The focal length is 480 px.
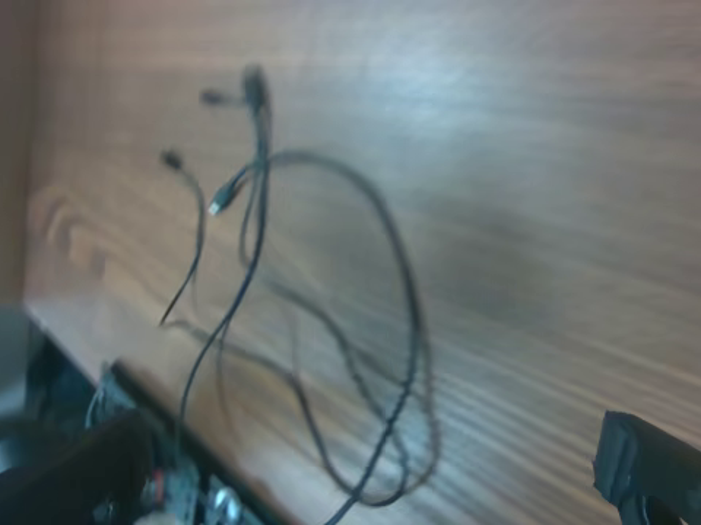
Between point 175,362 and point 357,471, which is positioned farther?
point 175,362

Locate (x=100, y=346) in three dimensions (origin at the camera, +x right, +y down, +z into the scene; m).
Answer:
(-0.325, 0.110, 0.636)

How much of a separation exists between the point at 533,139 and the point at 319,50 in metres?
0.187

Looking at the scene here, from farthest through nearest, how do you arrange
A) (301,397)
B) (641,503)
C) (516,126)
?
(301,397)
(516,126)
(641,503)

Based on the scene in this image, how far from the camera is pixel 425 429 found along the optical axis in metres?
0.296

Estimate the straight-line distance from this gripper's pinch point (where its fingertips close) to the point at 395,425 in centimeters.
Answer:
23.1

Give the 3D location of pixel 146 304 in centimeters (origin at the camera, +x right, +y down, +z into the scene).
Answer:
(-22.7, 4.7, 54.5)

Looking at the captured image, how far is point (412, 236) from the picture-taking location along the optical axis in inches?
11.82

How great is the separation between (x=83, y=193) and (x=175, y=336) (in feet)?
0.978

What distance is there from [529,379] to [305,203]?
0.206 m

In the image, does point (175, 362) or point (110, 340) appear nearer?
point (175, 362)

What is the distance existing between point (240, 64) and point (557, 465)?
0.392 metres

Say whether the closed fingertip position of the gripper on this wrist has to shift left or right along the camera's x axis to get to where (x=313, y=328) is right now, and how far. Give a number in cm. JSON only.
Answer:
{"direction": "left", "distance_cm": 3.4}

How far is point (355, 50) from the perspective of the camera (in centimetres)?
33.0

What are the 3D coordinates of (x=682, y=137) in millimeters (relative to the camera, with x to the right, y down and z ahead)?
(148, -56, 200)

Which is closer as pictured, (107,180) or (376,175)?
(376,175)

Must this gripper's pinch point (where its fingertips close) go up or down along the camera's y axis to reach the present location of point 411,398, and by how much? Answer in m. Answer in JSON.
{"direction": "down", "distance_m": 0.053}

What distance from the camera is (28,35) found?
0.779 m

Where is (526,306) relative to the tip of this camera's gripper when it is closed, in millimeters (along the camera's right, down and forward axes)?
(90, -10, 156)

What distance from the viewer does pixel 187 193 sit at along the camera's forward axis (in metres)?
0.483

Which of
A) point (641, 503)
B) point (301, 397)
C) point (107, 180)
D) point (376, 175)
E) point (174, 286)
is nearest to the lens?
point (641, 503)

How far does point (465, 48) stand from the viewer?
27.3 cm

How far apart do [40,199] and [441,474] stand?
2.591ft

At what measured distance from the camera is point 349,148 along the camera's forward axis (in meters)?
0.335

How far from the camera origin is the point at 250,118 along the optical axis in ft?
1.354

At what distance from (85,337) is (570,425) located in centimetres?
64.5

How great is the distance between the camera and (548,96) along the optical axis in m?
0.240
